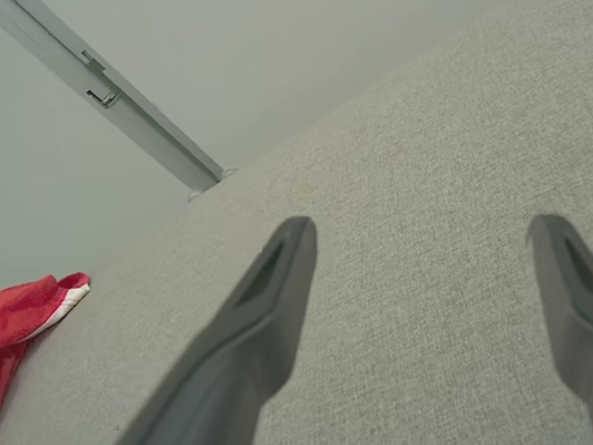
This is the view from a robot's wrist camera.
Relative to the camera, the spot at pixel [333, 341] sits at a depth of 0.263 m.
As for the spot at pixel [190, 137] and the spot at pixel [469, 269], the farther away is the spot at pixel [190, 137].
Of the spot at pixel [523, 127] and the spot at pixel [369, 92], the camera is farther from the spot at pixel [369, 92].
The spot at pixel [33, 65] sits 0.793 m from the camera.
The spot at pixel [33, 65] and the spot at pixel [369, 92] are 0.560 m apart.
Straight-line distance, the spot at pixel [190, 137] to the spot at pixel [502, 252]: 0.686 m.
